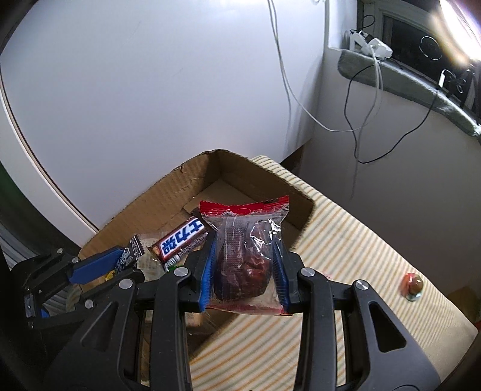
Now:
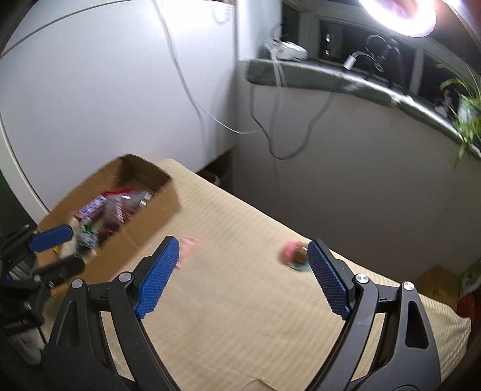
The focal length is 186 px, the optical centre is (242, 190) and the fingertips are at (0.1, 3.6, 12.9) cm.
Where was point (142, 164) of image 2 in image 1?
[246, 167]
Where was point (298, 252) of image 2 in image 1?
[413, 284]
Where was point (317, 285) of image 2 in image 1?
[424, 314]
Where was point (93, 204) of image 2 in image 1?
[183, 234]
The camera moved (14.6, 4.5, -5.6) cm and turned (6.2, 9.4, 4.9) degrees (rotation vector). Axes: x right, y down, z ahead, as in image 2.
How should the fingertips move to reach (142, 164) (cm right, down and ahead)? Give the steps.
Match in image 1: (246, 167)
Lens distortion: too large to triangulate
Depth by eye: about 29.3 cm
Right of the camera: about -17.5 cm
Down from the camera: about -4.6 cm
Offset = (right, down, depth) - fingertips = (-17.5, -4.6, 29.3) - (0.1, 3.6, 12.9) = (-17.6, -8.2, 16.4) cm
Between the fingers? no
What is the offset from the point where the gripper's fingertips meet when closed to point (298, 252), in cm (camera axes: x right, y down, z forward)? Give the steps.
Match in image 1: (413, 284)
Lens distortion: too large to triangulate
Depth by eye: about 22.0 cm
Right of the camera: about 7.2 cm
Down from the camera: about 7.9 cm
Offset = (right, down, depth) - fingertips = (7.2, 7.9, 22.0) - (0.1, 3.6, 12.9) = (7.1, 4.3, 9.1) cm
Between the fingers? no
